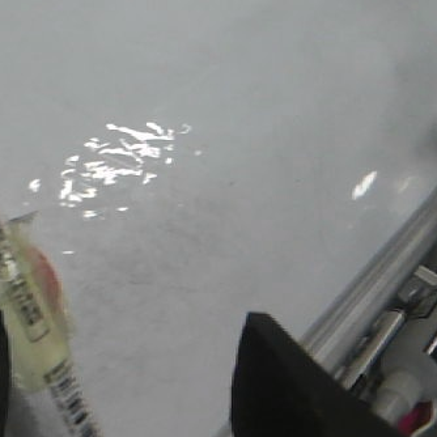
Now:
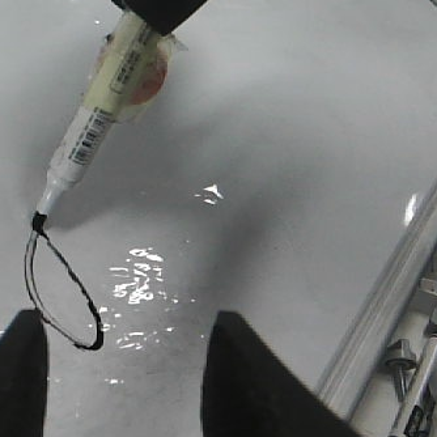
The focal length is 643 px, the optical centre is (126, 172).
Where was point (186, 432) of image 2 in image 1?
[154, 355]
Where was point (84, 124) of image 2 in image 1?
moved
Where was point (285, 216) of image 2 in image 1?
[314, 147]
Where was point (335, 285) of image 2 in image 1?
[344, 236]
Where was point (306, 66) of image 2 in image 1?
out of view
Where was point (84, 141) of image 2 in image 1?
moved
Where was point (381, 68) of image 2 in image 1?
out of view
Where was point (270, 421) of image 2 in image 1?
on the gripper
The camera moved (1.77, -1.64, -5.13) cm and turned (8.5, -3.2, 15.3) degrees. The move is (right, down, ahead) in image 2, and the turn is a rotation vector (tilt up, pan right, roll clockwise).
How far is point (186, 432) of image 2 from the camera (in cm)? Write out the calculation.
Match in image 1: (154, 355)
Lens distortion: small
Without the rotation = (154, 355) rotated by (-8.5, 3.2, -15.3) degrees = (256, 444)
Shift in x = 256 − 186 = 70 px
Pixels from centre = 256 − 126 = 130 px
Depth = (focal length × move right − pixels from centre × move ahead) ÷ shift = (643 × 1.77 − 130 × (-5.13)) ÷ 70 = (1138.11 − (-666.9)) ÷ 70 = 1805.01 ÷ 70 = 25.8 cm
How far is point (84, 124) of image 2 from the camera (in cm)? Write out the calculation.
Match in image 1: it moved, so can't triangulate
Depth ≈ 25.2 cm
